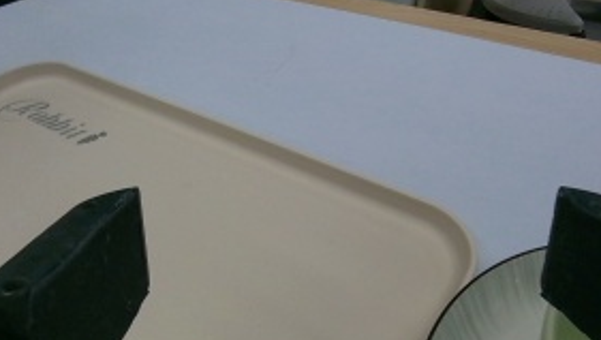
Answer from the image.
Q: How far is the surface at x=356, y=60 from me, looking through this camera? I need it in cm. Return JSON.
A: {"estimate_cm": 38.6}
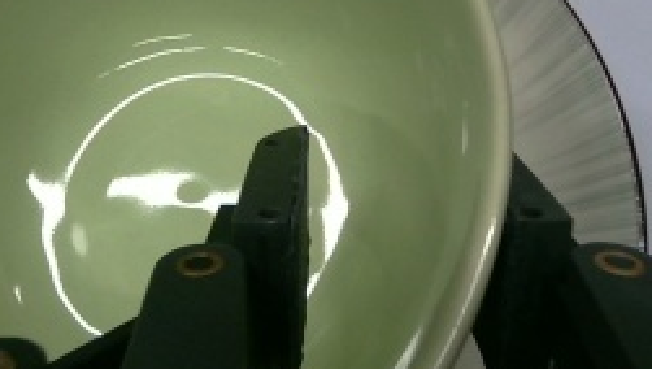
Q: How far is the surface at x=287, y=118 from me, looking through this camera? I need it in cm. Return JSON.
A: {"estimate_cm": 12.0}
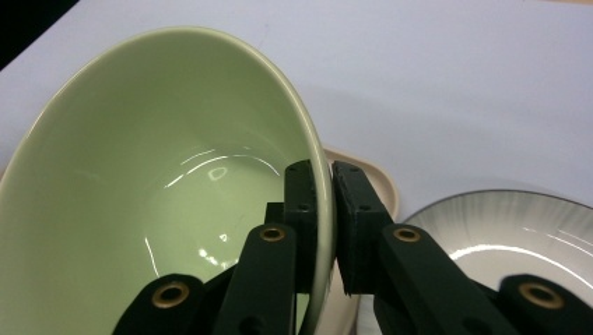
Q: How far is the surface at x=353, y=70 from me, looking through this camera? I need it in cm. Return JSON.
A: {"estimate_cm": 29.5}
